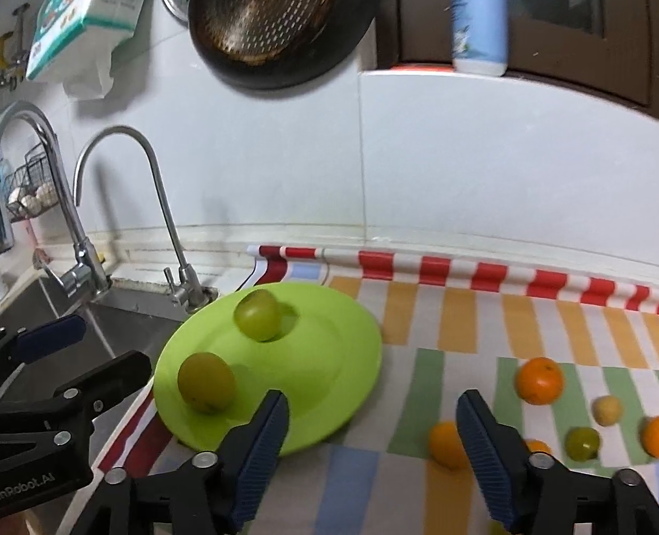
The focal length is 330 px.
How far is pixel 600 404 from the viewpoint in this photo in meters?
0.185

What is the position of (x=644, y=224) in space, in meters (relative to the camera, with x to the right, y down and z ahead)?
(0.376, -0.070, 0.259)

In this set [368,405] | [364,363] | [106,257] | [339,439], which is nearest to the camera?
[339,439]

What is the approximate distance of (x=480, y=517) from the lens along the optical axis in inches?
5.91

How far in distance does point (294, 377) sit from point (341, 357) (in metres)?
0.047

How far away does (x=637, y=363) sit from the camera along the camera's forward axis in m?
0.222

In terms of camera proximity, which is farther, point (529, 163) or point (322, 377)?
point (529, 163)

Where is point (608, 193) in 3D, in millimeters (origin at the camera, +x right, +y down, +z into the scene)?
(308, -98, 267)

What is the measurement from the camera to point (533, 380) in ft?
0.697

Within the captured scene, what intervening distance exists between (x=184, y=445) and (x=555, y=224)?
44.0cm

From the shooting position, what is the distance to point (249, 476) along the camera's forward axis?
0.072m

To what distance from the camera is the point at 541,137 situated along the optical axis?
10.79 inches

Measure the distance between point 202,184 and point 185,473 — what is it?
0.443 metres

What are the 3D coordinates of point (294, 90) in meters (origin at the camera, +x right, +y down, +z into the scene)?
(-0.046, -0.203, 0.338)

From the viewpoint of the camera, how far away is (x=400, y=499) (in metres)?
0.174

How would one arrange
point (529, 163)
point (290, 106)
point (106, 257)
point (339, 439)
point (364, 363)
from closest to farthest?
point (339, 439), point (364, 363), point (529, 163), point (290, 106), point (106, 257)

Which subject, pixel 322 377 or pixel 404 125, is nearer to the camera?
pixel 322 377

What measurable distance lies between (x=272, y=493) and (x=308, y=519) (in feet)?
0.110

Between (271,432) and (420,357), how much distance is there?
8.71 inches

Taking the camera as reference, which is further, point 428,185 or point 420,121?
point 428,185

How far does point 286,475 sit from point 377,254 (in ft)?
0.857

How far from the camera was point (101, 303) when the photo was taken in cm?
48.9

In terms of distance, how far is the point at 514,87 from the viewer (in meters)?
0.259
